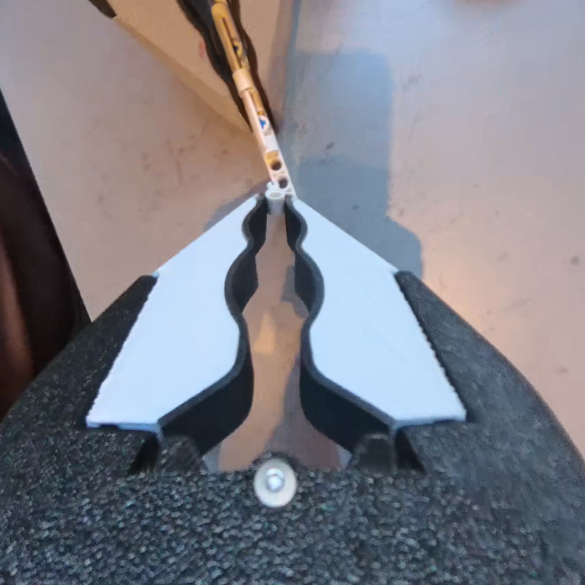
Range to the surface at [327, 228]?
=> 11.4 cm
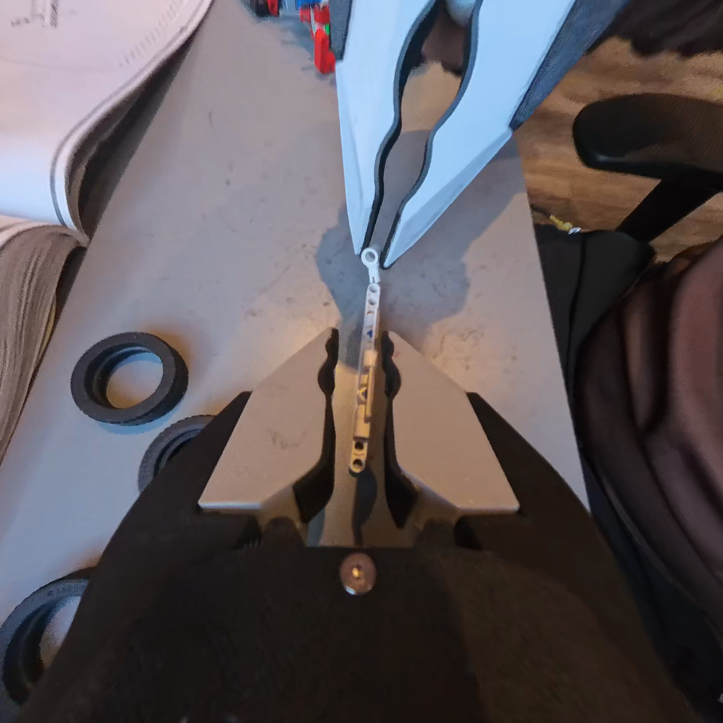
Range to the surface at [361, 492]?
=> 14.8 cm
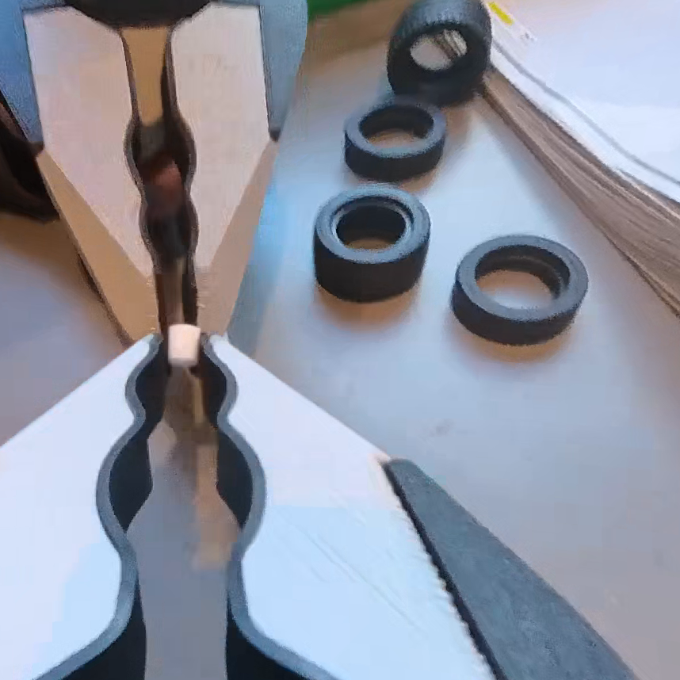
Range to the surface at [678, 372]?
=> 24.4 cm
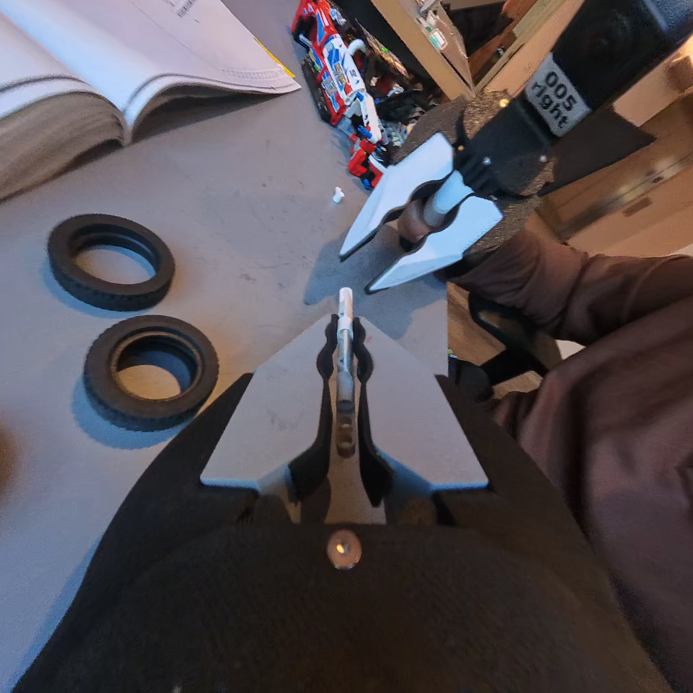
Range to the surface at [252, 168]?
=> 22.3 cm
